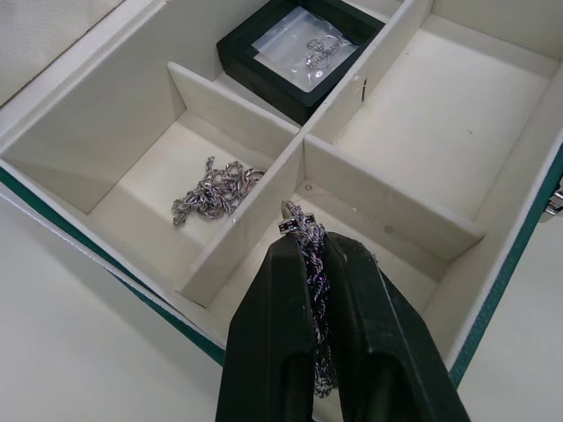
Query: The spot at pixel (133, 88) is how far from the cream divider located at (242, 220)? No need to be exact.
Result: 83 mm
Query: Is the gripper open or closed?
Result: Closed around a chain
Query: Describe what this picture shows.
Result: A dark gripper holds a silver chain over a cream-lined box with compartments, where another chain and a small black tray with a clear plastic bag also sit.
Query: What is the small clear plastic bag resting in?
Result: The clear plastic bag is in a small black tray.
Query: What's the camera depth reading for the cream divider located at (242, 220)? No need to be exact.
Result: 142 mm
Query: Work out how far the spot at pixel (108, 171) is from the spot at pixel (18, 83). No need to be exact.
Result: 51 mm
